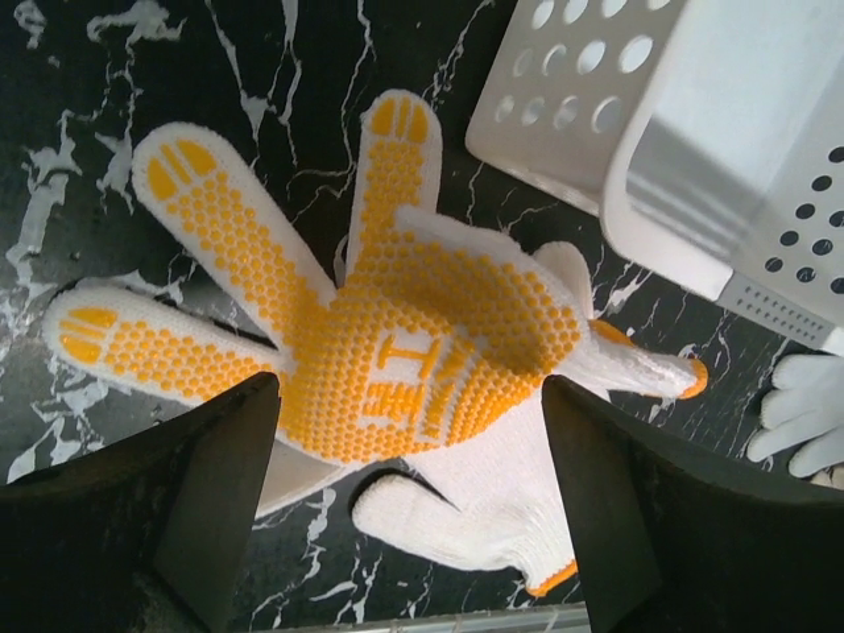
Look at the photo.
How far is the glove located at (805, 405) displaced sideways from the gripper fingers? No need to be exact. That's 12 in to the right.
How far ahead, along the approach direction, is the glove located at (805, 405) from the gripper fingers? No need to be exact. 5 in along the approach axis.
